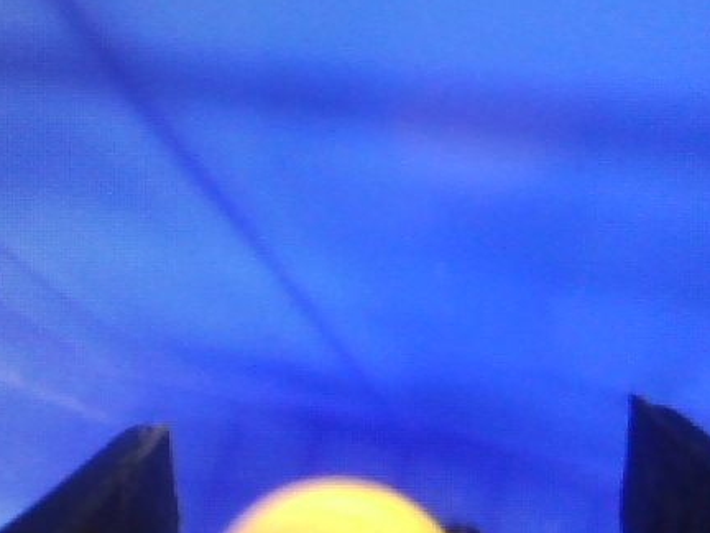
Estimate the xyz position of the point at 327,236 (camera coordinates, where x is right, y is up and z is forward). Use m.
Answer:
(-0.004, 0.004, 0.105)

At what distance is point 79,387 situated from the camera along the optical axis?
0.218 m

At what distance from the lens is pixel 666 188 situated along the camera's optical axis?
74 millimetres

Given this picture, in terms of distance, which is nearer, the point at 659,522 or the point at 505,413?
the point at 659,522

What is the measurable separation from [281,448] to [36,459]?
2.59 inches

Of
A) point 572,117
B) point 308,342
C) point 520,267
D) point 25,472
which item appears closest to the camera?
point 572,117

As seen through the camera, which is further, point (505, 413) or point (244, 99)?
point (505, 413)

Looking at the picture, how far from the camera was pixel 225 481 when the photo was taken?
0.199 metres

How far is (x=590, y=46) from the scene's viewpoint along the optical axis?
0.200 feet

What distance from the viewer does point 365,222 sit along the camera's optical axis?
98 mm

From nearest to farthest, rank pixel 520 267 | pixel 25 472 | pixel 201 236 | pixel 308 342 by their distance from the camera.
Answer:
pixel 520 267, pixel 201 236, pixel 308 342, pixel 25 472

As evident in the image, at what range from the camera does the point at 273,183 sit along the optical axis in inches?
3.80

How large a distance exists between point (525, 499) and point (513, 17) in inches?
5.48

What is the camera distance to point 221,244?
0.119 metres

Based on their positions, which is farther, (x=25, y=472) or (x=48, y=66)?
(x=25, y=472)

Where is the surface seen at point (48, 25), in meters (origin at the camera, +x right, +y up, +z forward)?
(-0.030, 0.024, 0.081)

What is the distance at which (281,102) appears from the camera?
3.16 inches

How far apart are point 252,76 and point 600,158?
0.110ft

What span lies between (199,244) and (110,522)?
0.042 metres

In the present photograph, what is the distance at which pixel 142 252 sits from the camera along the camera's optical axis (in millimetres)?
132

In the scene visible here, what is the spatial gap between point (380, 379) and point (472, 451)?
0.130 ft

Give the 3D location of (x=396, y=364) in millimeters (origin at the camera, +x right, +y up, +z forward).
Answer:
(7, -17, 144)

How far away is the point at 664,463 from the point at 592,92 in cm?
5.5
